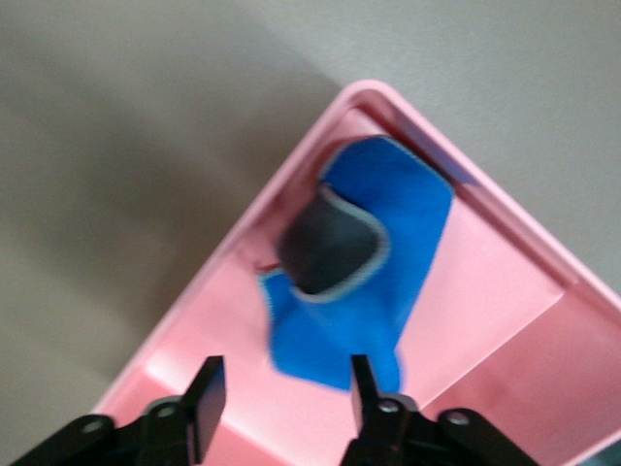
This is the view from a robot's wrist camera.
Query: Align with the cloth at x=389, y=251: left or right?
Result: right
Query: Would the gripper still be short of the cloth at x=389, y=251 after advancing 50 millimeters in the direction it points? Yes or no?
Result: yes
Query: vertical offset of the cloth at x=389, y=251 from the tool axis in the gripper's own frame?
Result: up 41 millimeters
